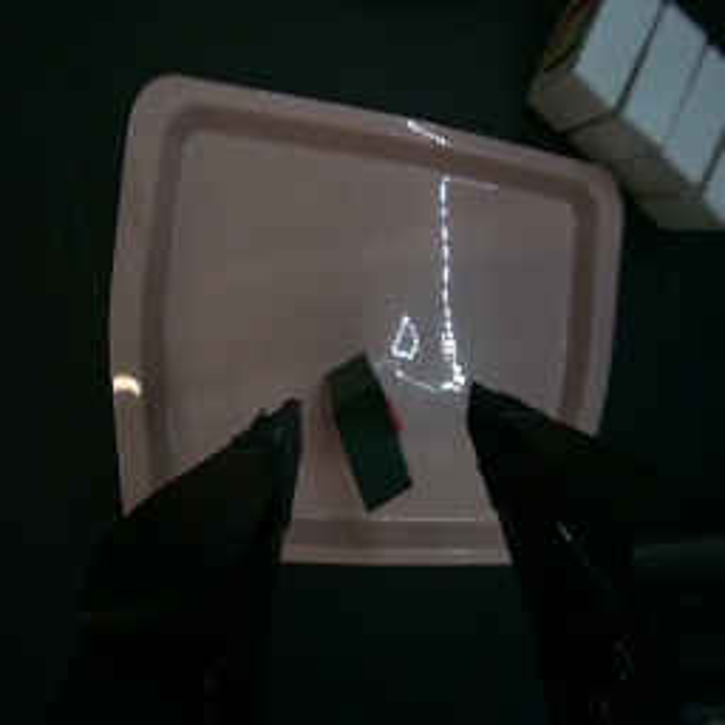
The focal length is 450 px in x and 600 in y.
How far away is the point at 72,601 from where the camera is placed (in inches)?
8.76

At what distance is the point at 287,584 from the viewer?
24.4 centimetres

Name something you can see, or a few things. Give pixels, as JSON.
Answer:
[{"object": "pink tray", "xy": [253, 199]}]
